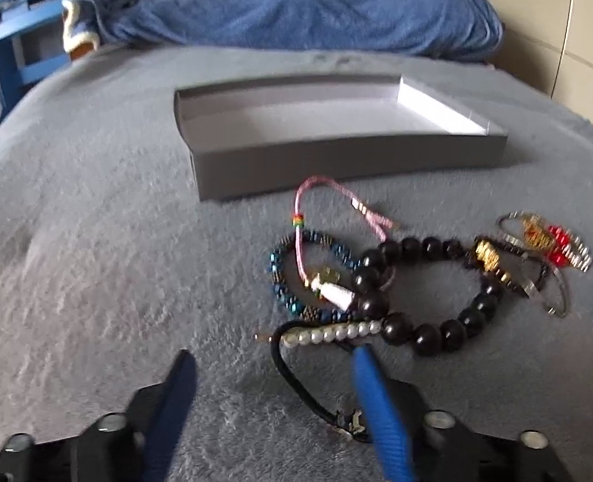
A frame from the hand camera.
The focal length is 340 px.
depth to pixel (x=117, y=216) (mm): 209
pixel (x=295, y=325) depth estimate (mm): 145
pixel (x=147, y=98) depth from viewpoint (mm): 426
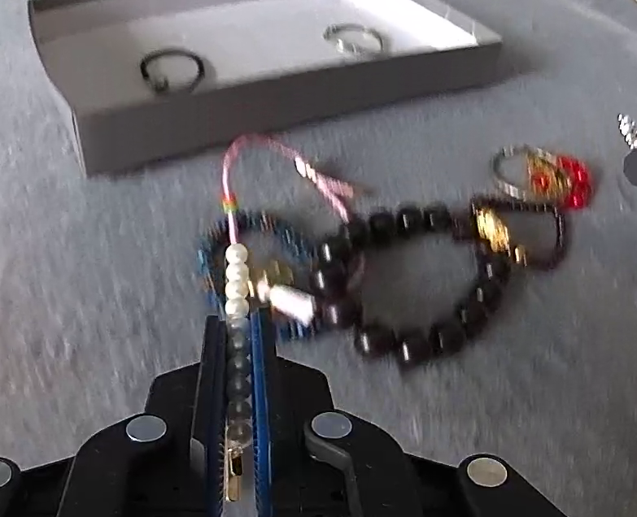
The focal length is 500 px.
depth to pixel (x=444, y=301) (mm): 199
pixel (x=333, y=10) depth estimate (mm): 390
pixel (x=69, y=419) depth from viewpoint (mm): 139
